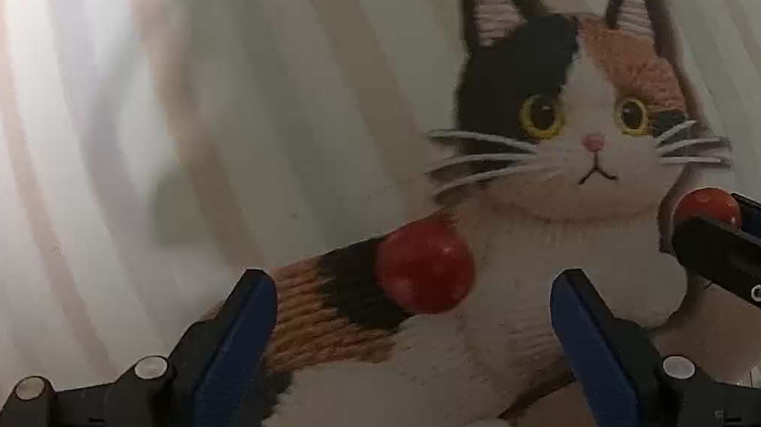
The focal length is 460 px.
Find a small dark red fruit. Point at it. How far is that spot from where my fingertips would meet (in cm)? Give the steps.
Where the fingertips would meet: pixel (409, 270), depth ≈ 13.1 cm
Small dark red fruit: pixel (422, 264), depth ≈ 12.9 cm
Ahead = object depth - fingertip depth = 12.9 - 13.1 = -0.2 cm
Right of the fingertips ≈ 0.4 cm
Down from the fingertips ≈ -0.2 cm
Straight-line distance = sqrt(ahead^2 + right^2 + down^2) = sqrt((-0.2)^2 + 0.4^2 + (-0.2)^2) = 0.5 cm
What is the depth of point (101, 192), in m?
0.14
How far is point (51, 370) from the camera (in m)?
0.13
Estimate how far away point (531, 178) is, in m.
0.15
